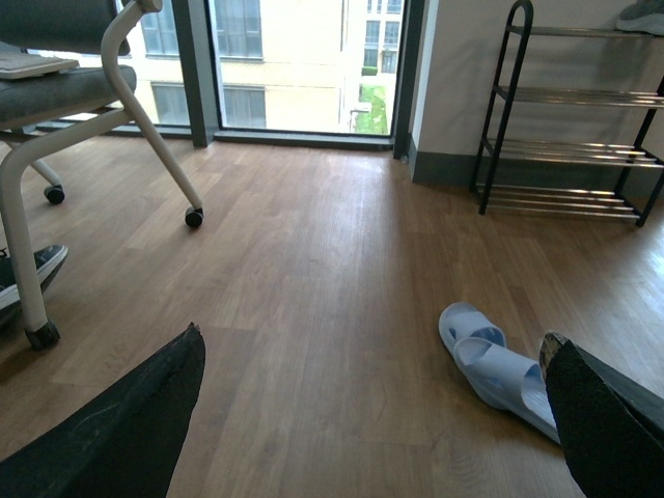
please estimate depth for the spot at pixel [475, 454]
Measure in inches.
23.7 in
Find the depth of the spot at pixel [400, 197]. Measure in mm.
1377 mm
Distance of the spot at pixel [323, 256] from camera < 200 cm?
yes
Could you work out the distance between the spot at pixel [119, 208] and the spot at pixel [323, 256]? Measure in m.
0.691 m
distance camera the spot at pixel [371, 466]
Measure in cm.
58.5 cm
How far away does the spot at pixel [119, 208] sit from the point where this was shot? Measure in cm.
127.6 cm
